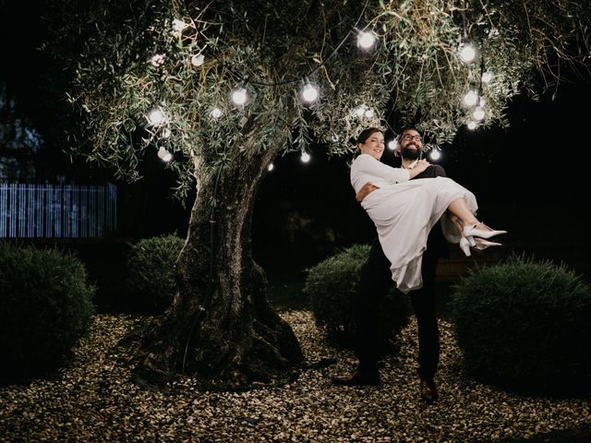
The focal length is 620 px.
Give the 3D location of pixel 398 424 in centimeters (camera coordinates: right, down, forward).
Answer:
(84, 166, 510)

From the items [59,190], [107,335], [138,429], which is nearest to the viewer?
[138,429]

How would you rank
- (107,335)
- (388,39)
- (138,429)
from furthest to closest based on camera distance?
(107,335) → (388,39) → (138,429)

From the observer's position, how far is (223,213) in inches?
256

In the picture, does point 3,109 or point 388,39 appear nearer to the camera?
point 388,39

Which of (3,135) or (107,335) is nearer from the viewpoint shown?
(107,335)

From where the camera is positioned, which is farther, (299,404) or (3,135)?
(3,135)

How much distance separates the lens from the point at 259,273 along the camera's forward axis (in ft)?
22.9

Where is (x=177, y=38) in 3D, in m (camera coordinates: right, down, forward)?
(-0.95, -1.47, 5.00)

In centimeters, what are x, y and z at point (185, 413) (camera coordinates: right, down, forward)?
(-93, 162, 526)

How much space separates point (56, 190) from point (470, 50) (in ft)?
51.7

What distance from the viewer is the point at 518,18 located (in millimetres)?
5891

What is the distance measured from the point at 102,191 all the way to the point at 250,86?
47.9ft

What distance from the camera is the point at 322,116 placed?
8164 mm

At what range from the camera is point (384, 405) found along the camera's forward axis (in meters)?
5.52

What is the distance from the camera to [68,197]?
1844cm

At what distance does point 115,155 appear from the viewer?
6086mm

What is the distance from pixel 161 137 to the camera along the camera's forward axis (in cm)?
581

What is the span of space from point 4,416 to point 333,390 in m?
2.88

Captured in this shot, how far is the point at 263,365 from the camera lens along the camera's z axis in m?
6.33

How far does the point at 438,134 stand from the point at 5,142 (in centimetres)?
1497

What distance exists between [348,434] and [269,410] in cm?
83

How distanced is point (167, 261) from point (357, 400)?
5075 millimetres
